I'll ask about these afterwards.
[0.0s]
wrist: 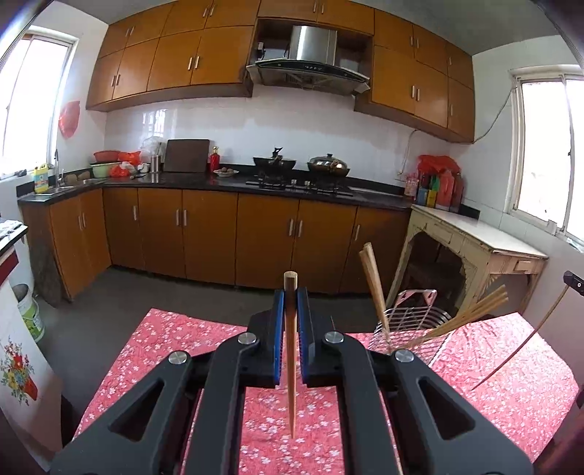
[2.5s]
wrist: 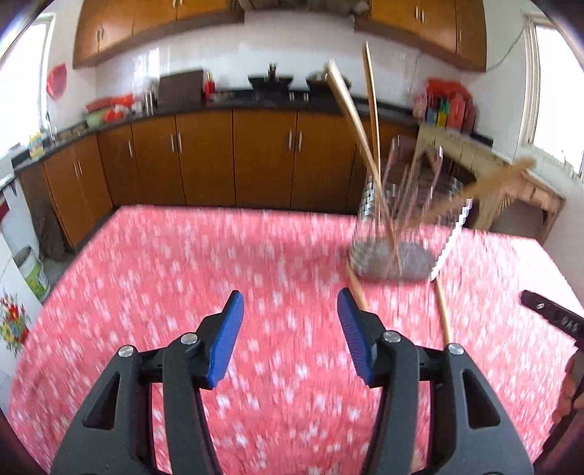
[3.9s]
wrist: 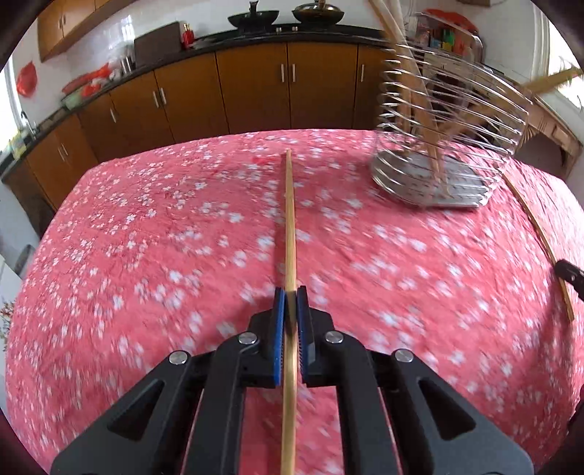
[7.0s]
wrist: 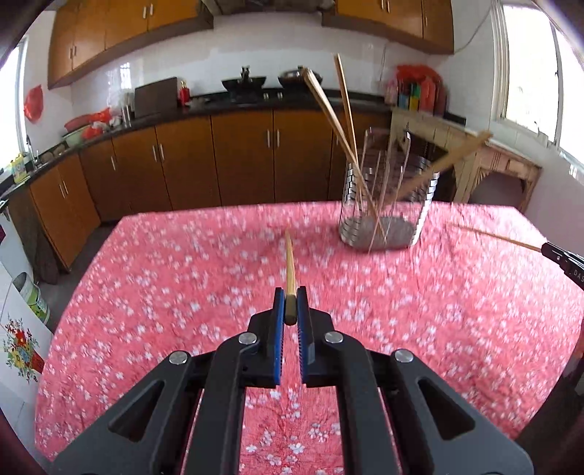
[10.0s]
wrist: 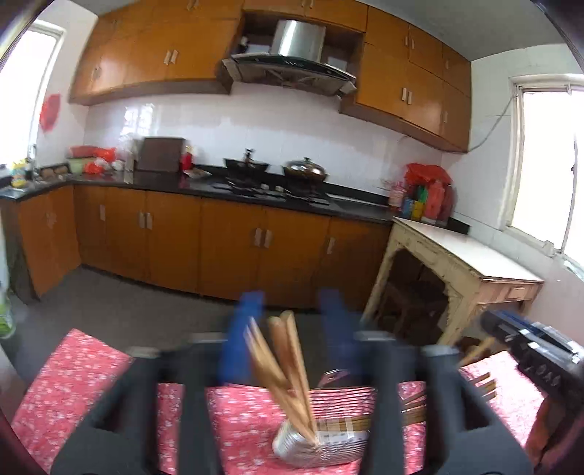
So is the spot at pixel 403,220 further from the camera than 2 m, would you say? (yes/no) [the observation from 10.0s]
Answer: No.
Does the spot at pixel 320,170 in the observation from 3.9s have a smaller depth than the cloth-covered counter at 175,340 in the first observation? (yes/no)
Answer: Yes.
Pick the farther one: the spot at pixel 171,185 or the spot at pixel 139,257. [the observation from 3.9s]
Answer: The spot at pixel 171,185.
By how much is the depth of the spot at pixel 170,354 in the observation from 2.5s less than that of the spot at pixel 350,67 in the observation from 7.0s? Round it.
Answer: 1.4 m.
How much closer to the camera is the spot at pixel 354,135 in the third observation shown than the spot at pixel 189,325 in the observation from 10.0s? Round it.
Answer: 0.9 m.
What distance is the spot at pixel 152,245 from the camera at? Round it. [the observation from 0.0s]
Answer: 1.4 m.
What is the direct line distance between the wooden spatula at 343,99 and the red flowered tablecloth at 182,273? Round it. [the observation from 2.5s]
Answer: 0.3 m.
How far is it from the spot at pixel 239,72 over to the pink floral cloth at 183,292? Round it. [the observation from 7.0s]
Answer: 1.8 m.
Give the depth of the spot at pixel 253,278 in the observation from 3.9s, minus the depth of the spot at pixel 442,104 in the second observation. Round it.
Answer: -1.2 m.
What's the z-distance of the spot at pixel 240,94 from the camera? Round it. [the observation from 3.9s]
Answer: 1.0 m.
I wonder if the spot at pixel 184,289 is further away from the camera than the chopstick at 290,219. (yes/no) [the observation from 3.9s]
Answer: No.
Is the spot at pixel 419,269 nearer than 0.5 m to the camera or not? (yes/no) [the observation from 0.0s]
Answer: No.
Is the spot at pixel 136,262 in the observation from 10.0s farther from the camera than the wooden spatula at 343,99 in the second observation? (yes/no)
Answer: Yes.
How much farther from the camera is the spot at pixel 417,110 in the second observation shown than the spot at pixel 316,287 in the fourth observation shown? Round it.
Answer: 1.2 m.
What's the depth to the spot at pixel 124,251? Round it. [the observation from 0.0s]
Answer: 1.4 m.
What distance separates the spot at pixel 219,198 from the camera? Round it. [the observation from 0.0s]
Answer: 1.3 m.
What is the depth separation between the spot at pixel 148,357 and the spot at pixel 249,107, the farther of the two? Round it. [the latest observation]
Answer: 1.5 m.
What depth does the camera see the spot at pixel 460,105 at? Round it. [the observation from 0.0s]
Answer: 1.3 m.
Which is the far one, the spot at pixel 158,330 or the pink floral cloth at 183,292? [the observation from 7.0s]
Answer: The pink floral cloth at 183,292.
